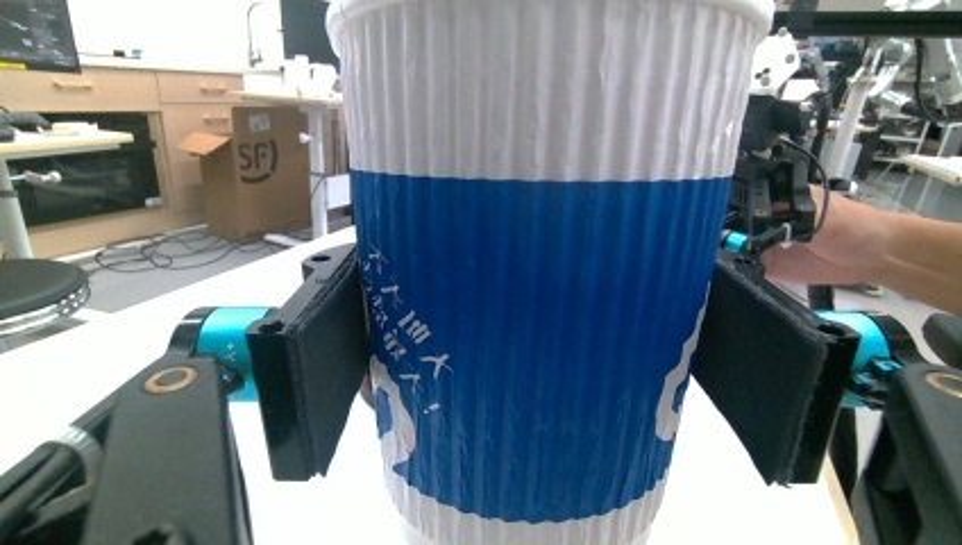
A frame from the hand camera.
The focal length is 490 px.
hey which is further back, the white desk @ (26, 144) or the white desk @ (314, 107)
The white desk @ (314, 107).
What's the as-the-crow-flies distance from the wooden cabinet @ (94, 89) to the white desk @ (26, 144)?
Roughly 1246 mm.
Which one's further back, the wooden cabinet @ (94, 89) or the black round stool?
The wooden cabinet.
